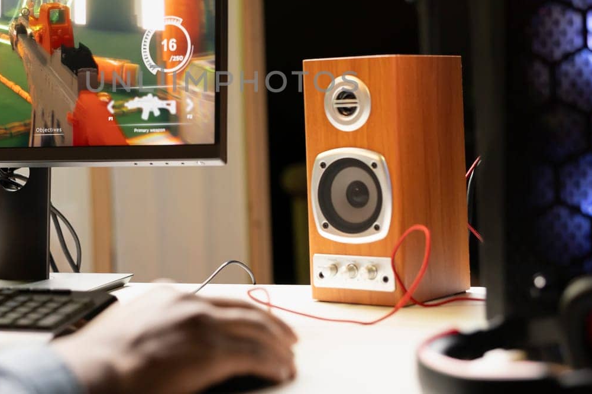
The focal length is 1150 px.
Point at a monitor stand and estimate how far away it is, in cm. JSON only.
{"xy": [20, 228], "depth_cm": 131.5}
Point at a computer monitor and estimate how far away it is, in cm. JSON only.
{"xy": [2, 3], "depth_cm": 130.0}
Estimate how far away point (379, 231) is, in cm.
121.8
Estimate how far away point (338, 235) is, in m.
1.25
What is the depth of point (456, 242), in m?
1.26
